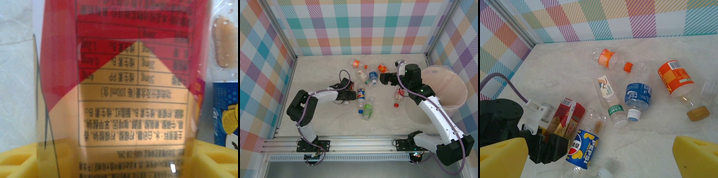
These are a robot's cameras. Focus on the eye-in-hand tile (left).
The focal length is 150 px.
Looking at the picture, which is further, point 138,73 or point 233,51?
point 233,51

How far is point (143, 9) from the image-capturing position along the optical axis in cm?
5.4

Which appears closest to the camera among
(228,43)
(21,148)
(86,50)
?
(86,50)

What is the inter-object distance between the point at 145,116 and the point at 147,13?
0.039m

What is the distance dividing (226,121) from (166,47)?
6.2cm

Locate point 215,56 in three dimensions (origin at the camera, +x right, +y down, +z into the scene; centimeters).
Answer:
(7.8, -2.6, 11.4)

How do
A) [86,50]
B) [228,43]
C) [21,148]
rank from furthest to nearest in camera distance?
[228,43], [21,148], [86,50]

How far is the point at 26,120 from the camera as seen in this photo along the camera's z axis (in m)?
0.094

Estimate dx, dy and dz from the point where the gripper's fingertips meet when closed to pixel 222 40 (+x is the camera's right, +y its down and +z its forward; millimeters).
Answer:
(83, -74, 22)

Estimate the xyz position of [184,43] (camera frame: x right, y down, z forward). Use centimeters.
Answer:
(2.7, -1.8, 5.7)

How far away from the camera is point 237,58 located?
0.118 metres

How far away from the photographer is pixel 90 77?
0.175 ft

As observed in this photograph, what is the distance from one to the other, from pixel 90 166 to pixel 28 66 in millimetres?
74

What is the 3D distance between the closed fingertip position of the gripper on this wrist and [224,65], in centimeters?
10.4

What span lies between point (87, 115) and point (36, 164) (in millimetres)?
34

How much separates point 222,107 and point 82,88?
0.083m

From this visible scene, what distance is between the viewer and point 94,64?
5.3 centimetres

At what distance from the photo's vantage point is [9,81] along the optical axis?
0.300ft

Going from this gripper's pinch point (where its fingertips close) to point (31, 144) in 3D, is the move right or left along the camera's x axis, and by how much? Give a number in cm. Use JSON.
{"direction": "left", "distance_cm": 4.7}

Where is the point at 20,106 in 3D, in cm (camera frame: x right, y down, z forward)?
(-6.2, 1.1, 9.3)

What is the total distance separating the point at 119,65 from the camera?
54 millimetres

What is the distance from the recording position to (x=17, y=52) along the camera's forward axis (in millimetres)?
91

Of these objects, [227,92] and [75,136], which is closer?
[75,136]

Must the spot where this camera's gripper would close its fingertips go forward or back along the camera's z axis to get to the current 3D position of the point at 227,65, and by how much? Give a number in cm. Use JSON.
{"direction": "forward", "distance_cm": 2.3}

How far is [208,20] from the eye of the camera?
0.359ft

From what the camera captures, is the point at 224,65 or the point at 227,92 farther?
the point at 224,65
